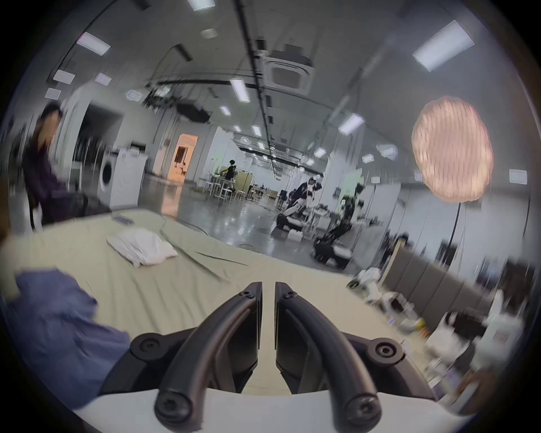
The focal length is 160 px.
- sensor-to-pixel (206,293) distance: 0.47 meters
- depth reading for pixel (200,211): 3.32 meters
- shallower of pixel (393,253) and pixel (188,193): Pixel (393,253)
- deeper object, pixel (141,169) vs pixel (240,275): Pixel (141,169)
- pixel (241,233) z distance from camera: 2.87 meters
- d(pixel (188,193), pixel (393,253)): 5.24 meters
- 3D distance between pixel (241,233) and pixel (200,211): 1.21 meters
